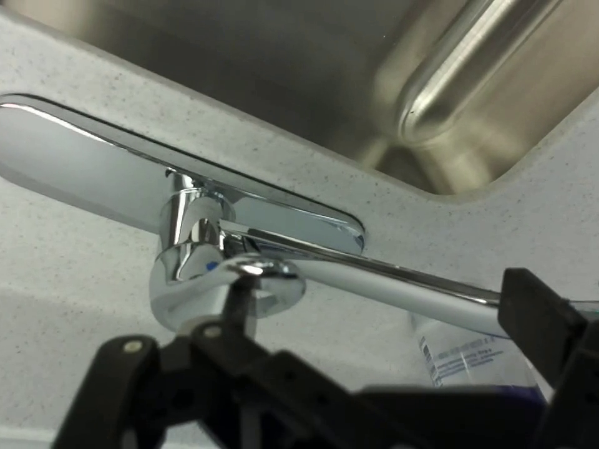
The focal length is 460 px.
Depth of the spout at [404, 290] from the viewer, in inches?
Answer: 8.5
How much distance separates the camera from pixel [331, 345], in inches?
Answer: 17.6
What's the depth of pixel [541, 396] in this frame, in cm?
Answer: 36.0
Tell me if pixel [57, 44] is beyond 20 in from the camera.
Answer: nope
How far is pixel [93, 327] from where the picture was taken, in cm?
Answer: 34.9
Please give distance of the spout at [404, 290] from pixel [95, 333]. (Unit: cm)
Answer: 24.9
